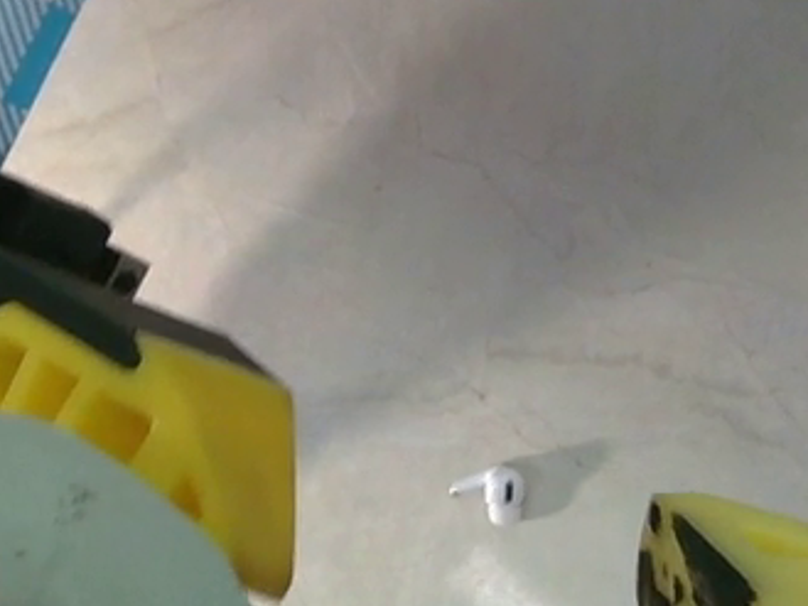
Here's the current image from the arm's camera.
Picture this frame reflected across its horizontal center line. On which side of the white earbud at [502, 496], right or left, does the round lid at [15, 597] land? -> left
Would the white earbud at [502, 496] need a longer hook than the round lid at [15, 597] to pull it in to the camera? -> yes
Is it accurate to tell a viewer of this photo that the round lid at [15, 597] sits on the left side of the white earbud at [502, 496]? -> yes
